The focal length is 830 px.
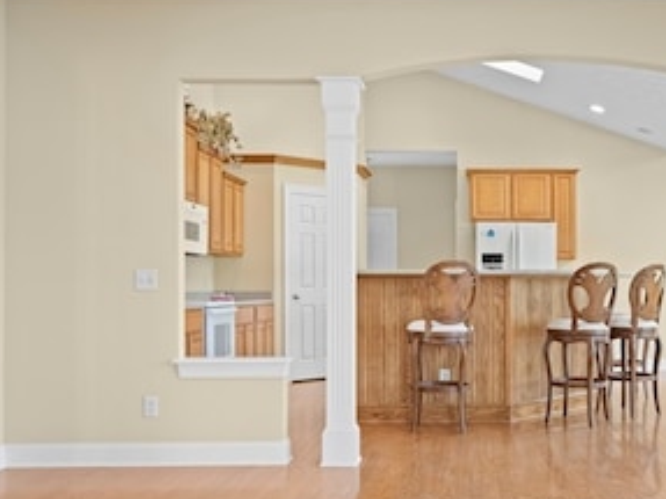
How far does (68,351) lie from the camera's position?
507 cm

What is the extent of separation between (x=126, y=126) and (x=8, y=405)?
173 centimetres

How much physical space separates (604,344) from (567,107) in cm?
410

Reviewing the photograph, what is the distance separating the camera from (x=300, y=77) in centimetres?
496

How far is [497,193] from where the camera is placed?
383 inches

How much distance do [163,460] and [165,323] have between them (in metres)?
0.79

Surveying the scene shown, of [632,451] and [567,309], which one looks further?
[567,309]

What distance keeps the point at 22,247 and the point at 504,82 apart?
6098mm

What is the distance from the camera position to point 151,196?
5.07 metres

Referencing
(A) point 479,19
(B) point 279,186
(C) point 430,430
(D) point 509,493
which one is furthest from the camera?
(B) point 279,186

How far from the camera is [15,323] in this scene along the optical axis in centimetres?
511

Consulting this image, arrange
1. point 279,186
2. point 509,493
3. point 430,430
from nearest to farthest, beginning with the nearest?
point 509,493 < point 430,430 < point 279,186

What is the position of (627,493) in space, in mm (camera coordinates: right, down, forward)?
(1463, 1218, 3923)

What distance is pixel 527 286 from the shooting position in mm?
6345

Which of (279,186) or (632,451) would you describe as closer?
(632,451)

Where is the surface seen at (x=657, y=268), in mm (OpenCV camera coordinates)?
(2606, 147, 6356)

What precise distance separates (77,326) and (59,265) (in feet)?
1.19

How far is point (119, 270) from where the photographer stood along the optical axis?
16.6 feet

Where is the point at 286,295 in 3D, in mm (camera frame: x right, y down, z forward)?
(-474, 518, 9334)

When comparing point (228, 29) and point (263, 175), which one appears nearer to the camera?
point (228, 29)

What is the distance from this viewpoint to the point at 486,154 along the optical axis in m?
10.0

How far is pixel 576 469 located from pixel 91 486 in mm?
2591

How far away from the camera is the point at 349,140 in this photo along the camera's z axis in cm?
493
